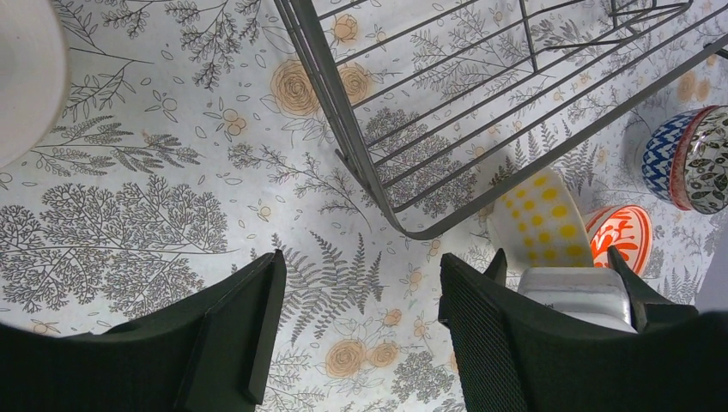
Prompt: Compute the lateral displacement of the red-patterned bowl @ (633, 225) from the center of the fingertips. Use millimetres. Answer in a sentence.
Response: Centering the tool tip on the red-patterned bowl @ (633, 225) calls for a sideways translation of 298 millimetres right.

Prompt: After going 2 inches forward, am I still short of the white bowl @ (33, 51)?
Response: yes

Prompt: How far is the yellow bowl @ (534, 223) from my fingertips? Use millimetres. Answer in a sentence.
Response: Right now, the yellow bowl @ (534, 223) is 193 millimetres from the gripper tips.

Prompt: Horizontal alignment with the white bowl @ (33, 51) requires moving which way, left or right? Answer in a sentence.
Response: Relative to my fingers, the white bowl @ (33, 51) is on my left.

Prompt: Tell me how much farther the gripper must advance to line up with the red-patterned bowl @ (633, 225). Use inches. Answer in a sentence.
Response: Along where the gripper points, the separation between its tips and the red-patterned bowl @ (633, 225) is 6.5 inches.

